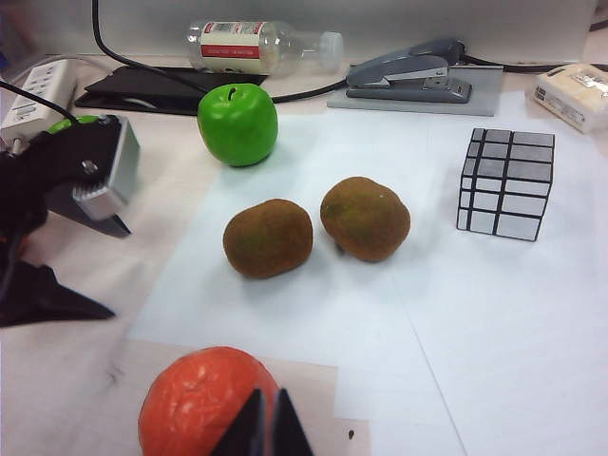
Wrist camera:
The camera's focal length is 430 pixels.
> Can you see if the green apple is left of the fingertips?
Yes.
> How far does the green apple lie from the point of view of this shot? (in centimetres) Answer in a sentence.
Along the camera's viewing axis, the green apple is 40.5 cm out.
